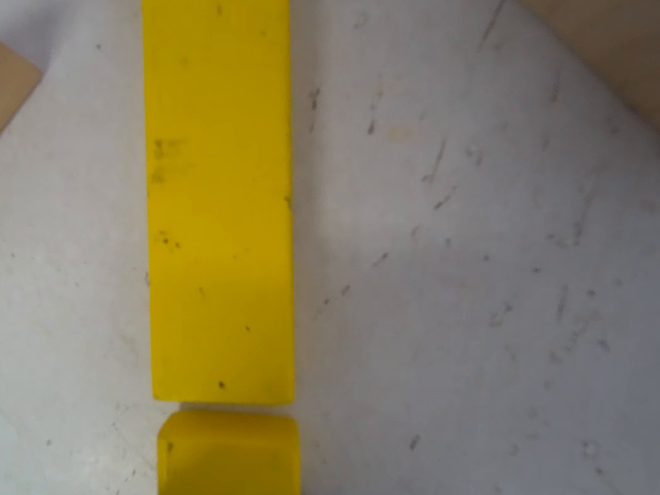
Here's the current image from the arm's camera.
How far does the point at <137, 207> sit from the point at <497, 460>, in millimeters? 99mm.
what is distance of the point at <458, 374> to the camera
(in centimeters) 10.1cm.
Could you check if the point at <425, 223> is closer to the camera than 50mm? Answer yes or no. No.
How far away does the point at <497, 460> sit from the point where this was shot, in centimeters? 10.0cm.
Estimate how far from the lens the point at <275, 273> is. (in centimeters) 8.4cm.
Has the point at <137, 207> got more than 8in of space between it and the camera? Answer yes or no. No.
